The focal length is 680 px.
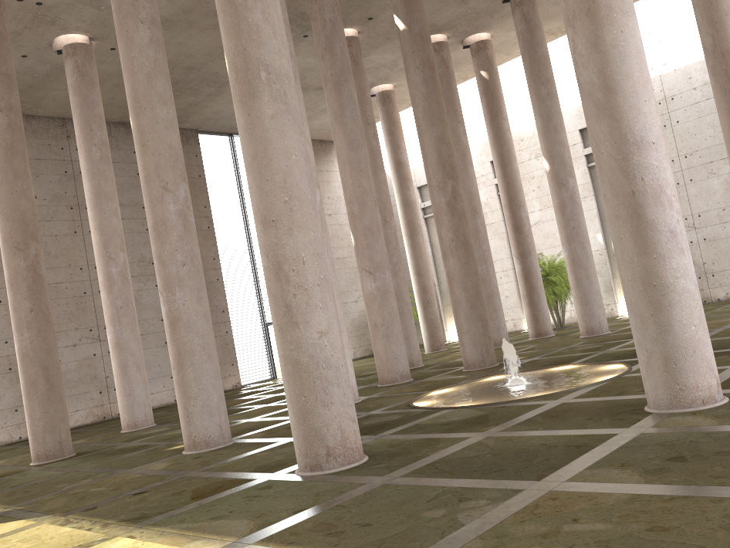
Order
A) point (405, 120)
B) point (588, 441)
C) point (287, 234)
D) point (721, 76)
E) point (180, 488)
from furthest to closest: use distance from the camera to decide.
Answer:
point (405, 120) → point (721, 76) → point (180, 488) → point (287, 234) → point (588, 441)

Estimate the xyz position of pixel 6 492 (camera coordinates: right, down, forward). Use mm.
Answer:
(-5719, 3490, 10968)

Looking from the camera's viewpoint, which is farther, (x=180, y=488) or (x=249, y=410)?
(x=249, y=410)

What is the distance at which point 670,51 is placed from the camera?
23.9 meters

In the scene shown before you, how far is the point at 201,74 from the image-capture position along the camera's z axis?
22.2 metres

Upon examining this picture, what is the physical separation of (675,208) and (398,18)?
11.2 meters

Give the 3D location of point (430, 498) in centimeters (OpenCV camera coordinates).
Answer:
(57, 194, 593)

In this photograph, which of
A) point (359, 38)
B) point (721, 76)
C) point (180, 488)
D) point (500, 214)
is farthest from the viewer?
point (500, 214)

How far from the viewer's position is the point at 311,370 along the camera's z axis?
311 inches

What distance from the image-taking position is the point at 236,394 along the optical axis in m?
23.3

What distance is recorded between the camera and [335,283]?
14446 mm

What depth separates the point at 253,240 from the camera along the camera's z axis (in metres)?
28.7

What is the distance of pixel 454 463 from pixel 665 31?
2209 centimetres

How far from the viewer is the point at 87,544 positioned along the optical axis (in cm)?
663

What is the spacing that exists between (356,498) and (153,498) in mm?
3147

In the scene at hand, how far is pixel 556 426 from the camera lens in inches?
314

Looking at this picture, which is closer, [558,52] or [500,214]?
[558,52]

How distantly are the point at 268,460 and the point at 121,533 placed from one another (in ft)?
9.14

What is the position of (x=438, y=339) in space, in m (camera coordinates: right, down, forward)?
(2.79, 2.50, 25.92)

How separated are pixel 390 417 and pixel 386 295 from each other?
5.71m

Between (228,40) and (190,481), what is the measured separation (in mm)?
5597

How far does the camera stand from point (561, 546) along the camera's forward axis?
4.28 metres

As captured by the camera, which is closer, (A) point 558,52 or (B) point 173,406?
(B) point 173,406
